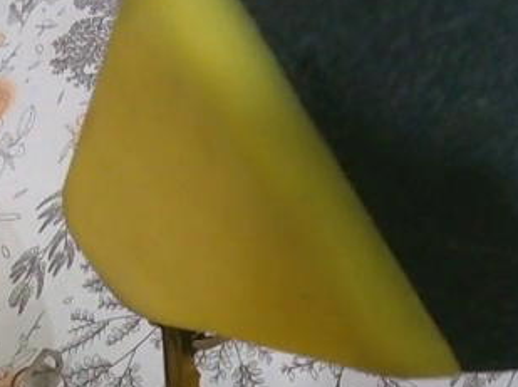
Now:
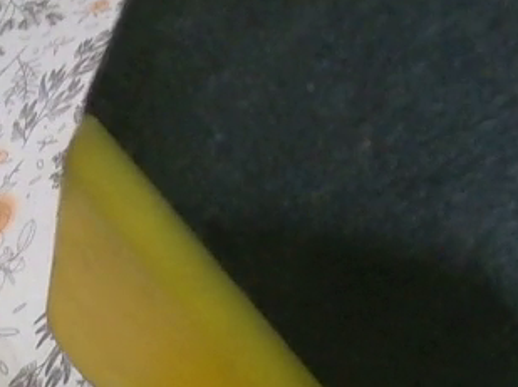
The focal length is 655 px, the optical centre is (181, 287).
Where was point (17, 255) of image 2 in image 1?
[17, 141]
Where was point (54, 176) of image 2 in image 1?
[54, 62]
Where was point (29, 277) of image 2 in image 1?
[30, 163]
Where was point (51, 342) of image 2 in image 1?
[54, 227]
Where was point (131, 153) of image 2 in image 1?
moved
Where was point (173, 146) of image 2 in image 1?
moved
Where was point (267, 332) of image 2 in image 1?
moved
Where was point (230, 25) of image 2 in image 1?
out of view
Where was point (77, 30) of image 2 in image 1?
out of view
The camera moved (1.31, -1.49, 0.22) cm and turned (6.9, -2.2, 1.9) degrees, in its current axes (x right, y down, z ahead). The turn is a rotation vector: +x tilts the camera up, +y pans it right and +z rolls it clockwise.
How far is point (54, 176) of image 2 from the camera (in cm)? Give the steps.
Match in image 1: (54, 62)
Lens distortion: small
Without the rotation = (54, 62) rotated by (-6.9, 2.2, -1.9) degrees = (78, 152)
Disparity in x = 78 - 54 = 24 px
Pixels from centre = 78 - 181 = -103 px
Depth = (focal length * move right - pixels from centre * move ahead) / disparity = (655 * 1.31 - (-103) * 0.22) / 24 = (858.05 - (-22.66)) / 24 = 880.71 / 24 = 36.7 cm
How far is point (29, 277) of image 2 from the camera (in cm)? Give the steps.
Match in image 1: (30, 163)
Lens distortion: small
Without the rotation = (30, 163) rotated by (-6.9, 2.2, -1.9) degrees = (56, 248)
Disparity in y = 248 - 277 = -29 px
Pixels from centre = 248 - 287 = -39 px
Depth = (focal length * move down - pixels from centre * move ahead) / disparity = (655 * (-1.49) - (-39) * 0.22) / (-29) = (-975.95 - (-8.58)) / (-29) = -967.37 / (-29) = 33.4 cm
